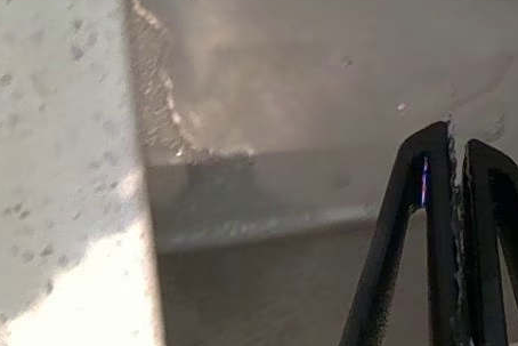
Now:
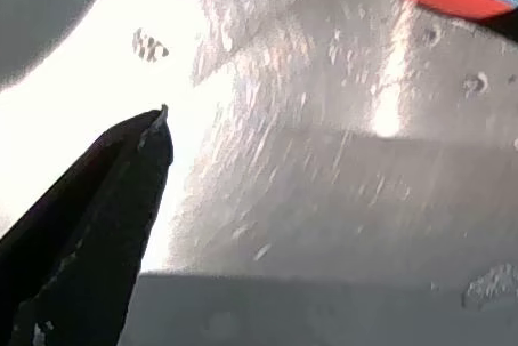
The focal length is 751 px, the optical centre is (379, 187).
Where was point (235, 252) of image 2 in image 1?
[343, 126]
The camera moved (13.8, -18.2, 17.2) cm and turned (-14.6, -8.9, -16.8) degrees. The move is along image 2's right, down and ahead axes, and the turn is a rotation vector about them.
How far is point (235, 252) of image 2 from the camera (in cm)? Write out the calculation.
Same point in image 1: (343, 126)
Lens distortion: small
Corrected for the turn = (343, 126) rotated by (14.6, 8.9, 16.8) degrees = (510, -65)
Disparity in y = -65 − 252 = -317 px
Pixels from centre = -65 − 187 = -252 px
Depth = (focal length × move down − pixels from centre × move ahead) / disparity = (751 × (-18.2) − (-252) × 17.2) / (-317) = (-13668.2 − (-4334.4)) / (-317) = -9333.8 / (-317) = 29.4 cm
